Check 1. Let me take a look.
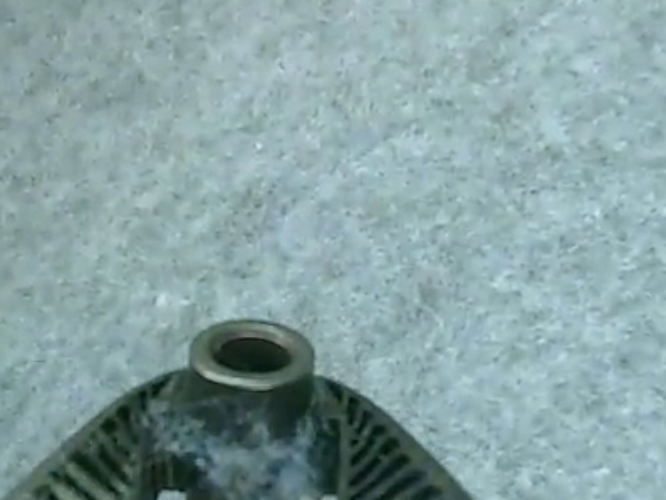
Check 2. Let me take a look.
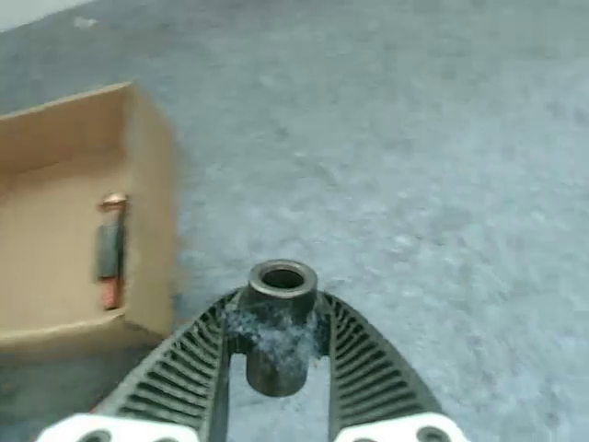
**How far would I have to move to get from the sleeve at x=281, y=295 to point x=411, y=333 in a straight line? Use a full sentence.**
The sleeve at x=281, y=295 and point x=411, y=333 sit about 12.4 centimetres from each other.

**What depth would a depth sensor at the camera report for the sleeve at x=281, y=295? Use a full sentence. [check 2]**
The range from the camera to the sleeve at x=281, y=295 is 10.2 centimetres.

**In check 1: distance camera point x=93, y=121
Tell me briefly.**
Point x=93, y=121 appears at a camera distance of 21.1 centimetres.

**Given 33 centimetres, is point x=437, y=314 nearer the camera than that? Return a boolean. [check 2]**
True

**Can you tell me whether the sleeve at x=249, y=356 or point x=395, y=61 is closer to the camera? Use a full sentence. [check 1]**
Looking at the sleeve at x=249, y=356 and point x=395, y=61, what sits nearer the lens is the sleeve at x=249, y=356.

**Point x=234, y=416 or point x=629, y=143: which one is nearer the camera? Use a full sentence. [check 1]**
Between point x=234, y=416 and point x=629, y=143, the lens is nearest to point x=234, y=416.

